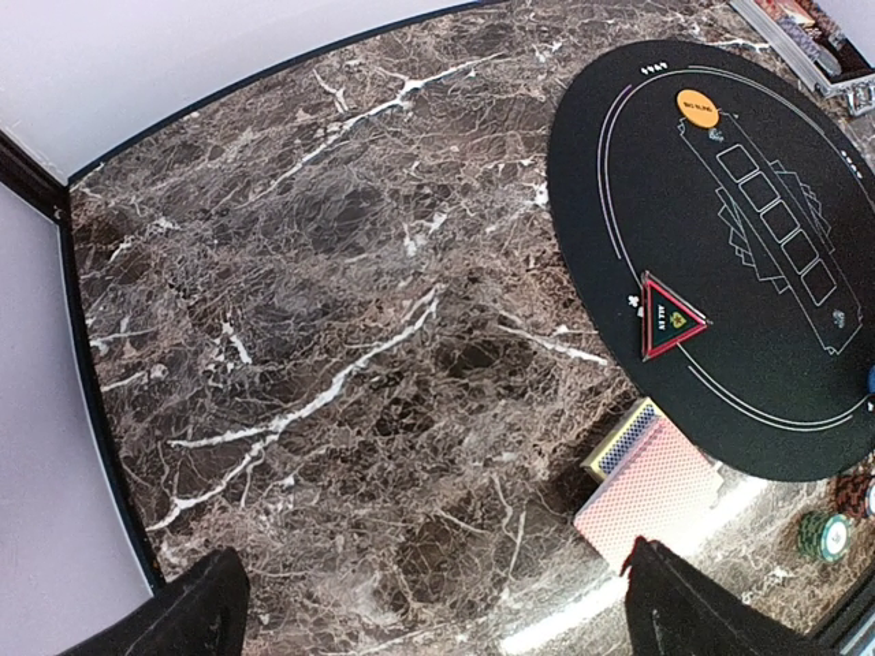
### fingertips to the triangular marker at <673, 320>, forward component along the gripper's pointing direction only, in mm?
242 millimetres

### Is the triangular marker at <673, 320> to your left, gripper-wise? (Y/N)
N

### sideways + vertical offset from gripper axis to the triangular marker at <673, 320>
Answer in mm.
right 187 millimetres, down 40 millimetres

